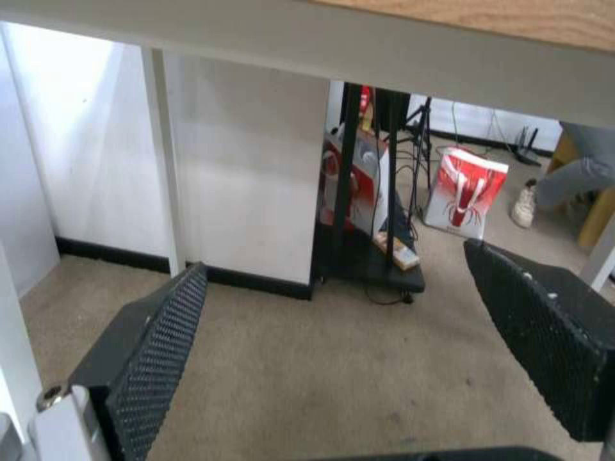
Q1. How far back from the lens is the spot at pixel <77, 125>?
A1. About 914 mm

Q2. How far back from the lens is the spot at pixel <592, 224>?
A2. About 1691 mm

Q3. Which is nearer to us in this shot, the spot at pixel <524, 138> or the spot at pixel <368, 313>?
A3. The spot at pixel <368, 313>

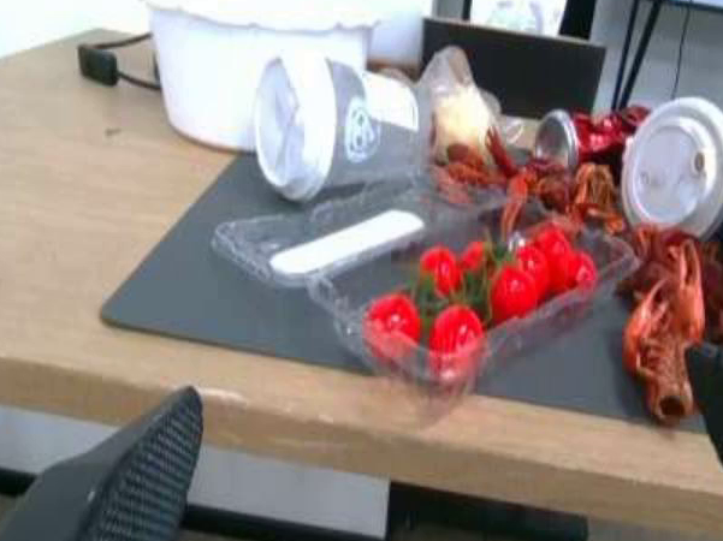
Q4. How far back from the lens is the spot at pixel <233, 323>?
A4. About 309 mm

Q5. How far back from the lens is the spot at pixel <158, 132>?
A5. About 548 mm

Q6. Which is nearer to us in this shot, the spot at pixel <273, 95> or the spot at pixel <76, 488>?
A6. The spot at pixel <76, 488>

